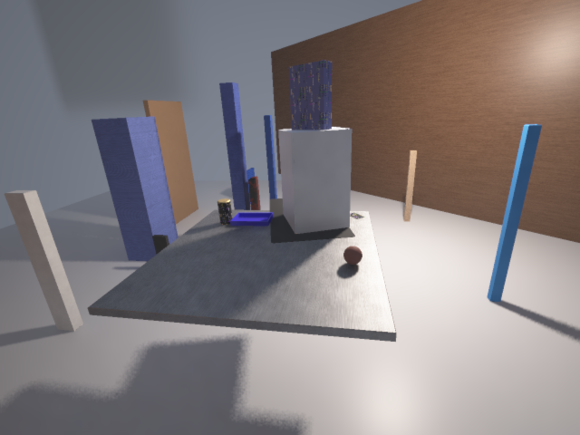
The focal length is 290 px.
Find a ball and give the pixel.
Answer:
(352,255)

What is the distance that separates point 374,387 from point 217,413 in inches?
30.83

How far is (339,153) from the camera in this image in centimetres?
125.2

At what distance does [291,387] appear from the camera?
1505 mm

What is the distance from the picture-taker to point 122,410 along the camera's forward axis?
4.683 feet

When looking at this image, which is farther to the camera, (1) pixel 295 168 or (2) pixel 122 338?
(2) pixel 122 338

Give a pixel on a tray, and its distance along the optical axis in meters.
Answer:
[252,217], 1.559 meters

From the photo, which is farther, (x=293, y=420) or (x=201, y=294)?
(x=293, y=420)

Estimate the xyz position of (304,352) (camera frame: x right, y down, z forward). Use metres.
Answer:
(0.088, 0.795, 1.721)

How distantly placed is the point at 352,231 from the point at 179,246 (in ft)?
2.54

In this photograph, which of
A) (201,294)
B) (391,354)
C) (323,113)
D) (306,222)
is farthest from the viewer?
(391,354)

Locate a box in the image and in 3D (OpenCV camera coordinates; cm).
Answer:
(311,95), at (9.1, -52.0, 124.4)

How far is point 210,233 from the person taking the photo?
4.572 feet

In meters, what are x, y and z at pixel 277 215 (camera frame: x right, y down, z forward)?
(-0.067, -0.012, 1.590)

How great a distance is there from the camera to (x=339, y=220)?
1.36 m

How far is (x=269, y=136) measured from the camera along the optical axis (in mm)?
2555

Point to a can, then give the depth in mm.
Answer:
(225, 211), 1466 mm

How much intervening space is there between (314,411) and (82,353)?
4.774ft

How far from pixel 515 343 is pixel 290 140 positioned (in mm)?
1757

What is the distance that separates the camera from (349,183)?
4.303 feet

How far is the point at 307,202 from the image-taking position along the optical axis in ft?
4.25
